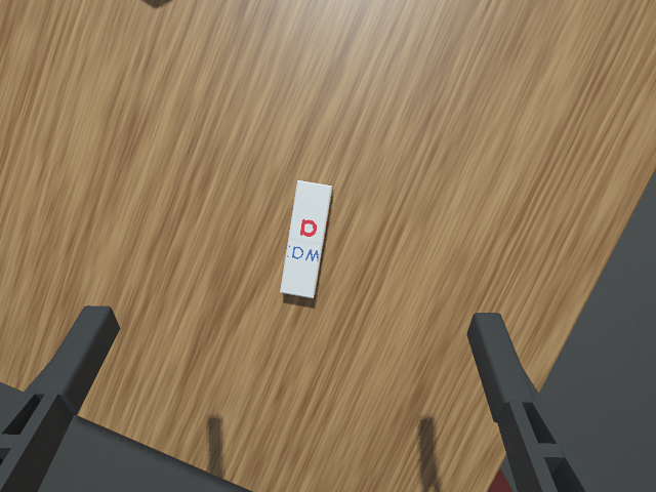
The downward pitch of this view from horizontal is 83°.
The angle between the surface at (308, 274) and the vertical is 90°.
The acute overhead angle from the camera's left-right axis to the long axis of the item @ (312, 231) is 80°.
